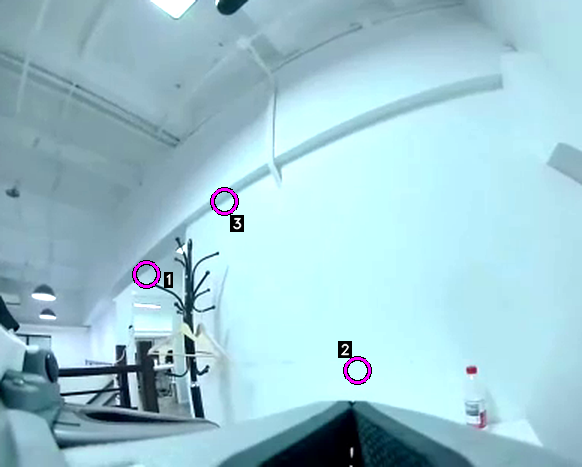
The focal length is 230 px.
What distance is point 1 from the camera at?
The camera is 374 centimeters from point 1.
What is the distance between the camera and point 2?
I'd say 76 centimeters.
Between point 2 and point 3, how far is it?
155 centimeters or so.
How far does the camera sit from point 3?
It's roughly 185 centimeters from the lens.
